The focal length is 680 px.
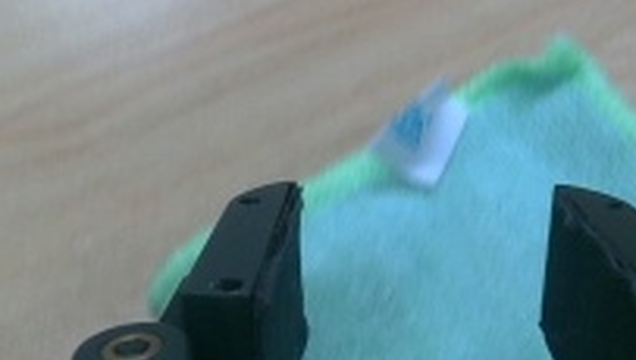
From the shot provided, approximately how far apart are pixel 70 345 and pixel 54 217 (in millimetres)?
31

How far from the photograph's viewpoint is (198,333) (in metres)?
0.076

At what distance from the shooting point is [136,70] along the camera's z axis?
179 millimetres

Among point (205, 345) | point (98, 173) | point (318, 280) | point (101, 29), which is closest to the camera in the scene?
point (205, 345)

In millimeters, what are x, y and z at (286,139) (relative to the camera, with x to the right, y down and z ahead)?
(-7, -10, 170)

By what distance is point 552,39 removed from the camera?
19.3 centimetres

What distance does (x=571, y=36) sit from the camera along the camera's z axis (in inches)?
7.63

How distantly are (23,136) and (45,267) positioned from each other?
3.5cm

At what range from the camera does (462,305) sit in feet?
0.466

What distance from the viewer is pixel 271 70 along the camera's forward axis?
7.12 inches

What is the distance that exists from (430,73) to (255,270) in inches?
4.59

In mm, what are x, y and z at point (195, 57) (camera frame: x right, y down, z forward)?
(-31, -31, 182)

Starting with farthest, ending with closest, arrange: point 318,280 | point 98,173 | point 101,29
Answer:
1. point 101,29
2. point 98,173
3. point 318,280

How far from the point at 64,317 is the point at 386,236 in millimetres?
70

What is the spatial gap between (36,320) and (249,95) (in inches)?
2.86

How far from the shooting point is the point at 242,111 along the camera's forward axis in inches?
6.83

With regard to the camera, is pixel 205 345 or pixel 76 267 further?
pixel 76 267

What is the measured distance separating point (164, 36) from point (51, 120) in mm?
36

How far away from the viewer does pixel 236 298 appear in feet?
0.247

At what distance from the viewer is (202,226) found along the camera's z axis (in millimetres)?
156

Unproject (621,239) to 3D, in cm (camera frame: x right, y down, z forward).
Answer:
(3.9, 0.8, 8.3)

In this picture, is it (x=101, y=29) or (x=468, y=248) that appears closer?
(x=468, y=248)

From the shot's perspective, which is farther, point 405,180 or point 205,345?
point 405,180
